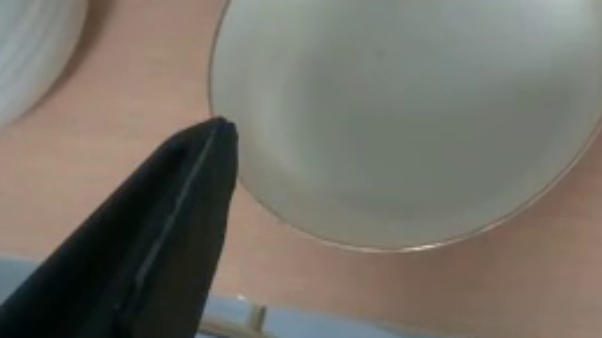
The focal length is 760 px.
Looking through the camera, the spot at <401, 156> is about 27.1 cm away.
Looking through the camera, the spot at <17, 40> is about 29.8 cm away.
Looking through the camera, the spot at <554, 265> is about 24.2 cm away.
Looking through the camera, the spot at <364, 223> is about 25.3 cm away.
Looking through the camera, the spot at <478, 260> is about 25.3 cm away.
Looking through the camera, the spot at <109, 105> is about 34.2 cm away.
